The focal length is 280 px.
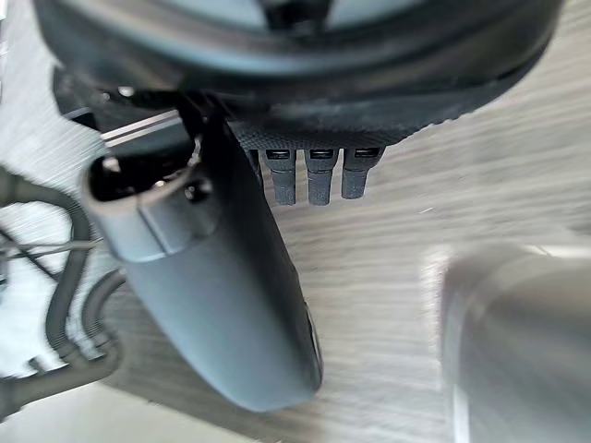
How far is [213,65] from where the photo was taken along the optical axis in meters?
0.045

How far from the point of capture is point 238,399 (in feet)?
0.259

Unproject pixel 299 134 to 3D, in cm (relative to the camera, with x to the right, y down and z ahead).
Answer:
(0.0, -2.6, 7.8)

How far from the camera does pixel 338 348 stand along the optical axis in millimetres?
678

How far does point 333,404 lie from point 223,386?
735 millimetres

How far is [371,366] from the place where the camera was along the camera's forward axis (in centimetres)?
64.2

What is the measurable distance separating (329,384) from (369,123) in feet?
2.473

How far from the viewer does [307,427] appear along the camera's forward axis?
71.6 centimetres

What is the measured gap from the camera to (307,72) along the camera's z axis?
47 millimetres

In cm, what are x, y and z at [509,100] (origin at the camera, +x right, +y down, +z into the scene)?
(39.9, -24.0, 52.4)

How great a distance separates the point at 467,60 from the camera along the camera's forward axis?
47mm

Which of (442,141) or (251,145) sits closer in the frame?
(251,145)

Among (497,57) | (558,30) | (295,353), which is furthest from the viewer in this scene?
(558,30)

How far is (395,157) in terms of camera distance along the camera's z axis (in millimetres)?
608

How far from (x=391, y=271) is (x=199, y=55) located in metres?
0.629

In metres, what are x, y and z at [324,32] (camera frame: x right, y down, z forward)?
(0.004, -0.030, 0.043)

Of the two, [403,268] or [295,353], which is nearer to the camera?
[295,353]

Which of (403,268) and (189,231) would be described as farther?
(403,268)

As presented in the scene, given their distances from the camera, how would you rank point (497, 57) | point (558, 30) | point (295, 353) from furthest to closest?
point (558, 30) → point (295, 353) → point (497, 57)

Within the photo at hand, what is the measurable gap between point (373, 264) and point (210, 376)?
0.599 meters

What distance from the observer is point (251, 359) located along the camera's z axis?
0.071 meters

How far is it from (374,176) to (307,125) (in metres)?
0.594
